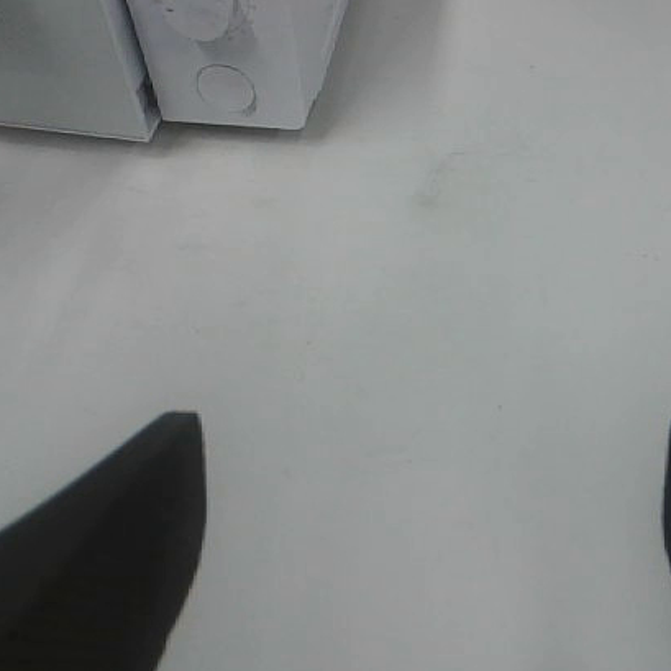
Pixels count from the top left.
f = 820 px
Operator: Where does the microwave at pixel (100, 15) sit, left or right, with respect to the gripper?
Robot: left
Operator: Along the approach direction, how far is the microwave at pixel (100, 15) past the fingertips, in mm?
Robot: about 395 mm
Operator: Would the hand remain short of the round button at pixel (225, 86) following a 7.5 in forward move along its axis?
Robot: yes
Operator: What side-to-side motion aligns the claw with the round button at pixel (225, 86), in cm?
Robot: left by 12 cm
